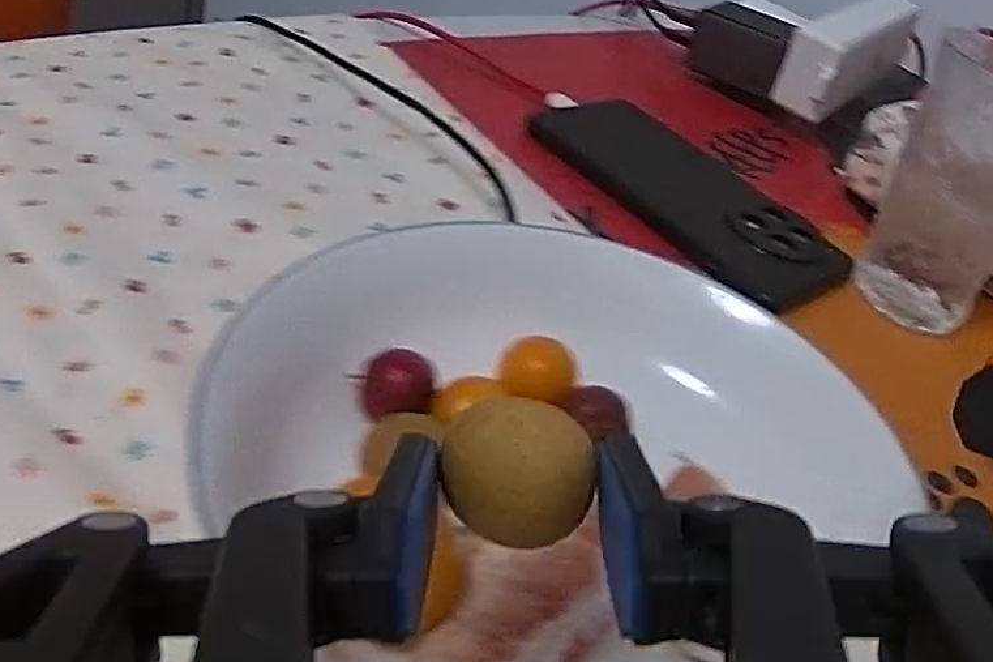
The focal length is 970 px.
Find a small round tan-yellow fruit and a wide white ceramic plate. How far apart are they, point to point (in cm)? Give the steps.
Small round tan-yellow fruit: at (517, 461), depth ≈ 15.1 cm
Wide white ceramic plate: at (727, 391), depth ≈ 32.1 cm
Offset across the image ≈ 7.2 cm
Depth offset = 32.1 − 15.1 = 17.0 cm
Straight-line distance = √(offset across the image² + depth offset²) = √(7.2² + 17.0²) = 18.5 cm
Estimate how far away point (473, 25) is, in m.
0.61
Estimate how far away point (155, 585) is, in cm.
9.2
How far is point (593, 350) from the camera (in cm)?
33.0
